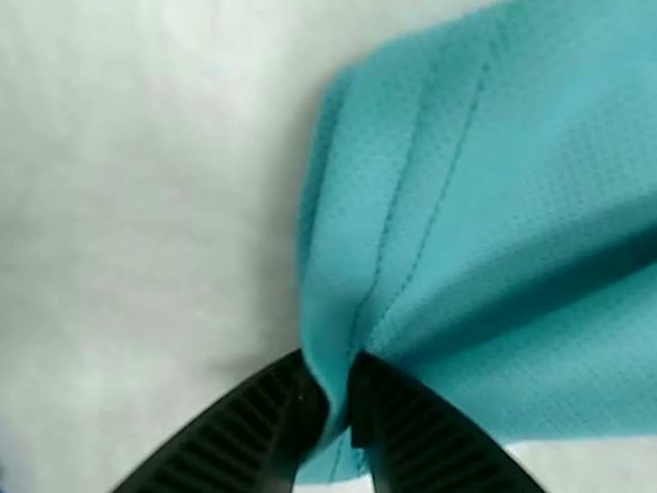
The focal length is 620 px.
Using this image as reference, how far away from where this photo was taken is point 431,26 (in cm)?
8.9

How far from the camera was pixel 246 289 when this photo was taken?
0.353 feet

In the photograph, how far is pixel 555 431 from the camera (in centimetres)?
10.7

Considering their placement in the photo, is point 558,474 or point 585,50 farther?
point 558,474

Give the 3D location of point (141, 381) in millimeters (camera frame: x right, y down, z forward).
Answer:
(-34, 25, 117)

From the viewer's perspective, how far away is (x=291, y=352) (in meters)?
0.113

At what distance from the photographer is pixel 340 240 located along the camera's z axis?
9.9 centimetres

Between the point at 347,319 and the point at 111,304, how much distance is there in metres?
0.041

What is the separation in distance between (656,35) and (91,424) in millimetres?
116

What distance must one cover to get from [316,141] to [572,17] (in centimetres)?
3.9

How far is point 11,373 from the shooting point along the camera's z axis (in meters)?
0.117

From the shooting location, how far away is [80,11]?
0.090 m

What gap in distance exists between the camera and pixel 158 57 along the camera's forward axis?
9.2 centimetres

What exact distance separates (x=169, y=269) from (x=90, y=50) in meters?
0.035

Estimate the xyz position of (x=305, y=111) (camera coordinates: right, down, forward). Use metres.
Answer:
(-0.003, -0.020, 0.095)

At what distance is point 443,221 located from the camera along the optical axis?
9.8 cm

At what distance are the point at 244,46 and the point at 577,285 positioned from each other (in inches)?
2.57

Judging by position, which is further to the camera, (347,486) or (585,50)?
(347,486)

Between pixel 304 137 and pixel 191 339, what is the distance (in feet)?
0.139

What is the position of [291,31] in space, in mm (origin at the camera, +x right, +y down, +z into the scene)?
(-5, -30, 90)
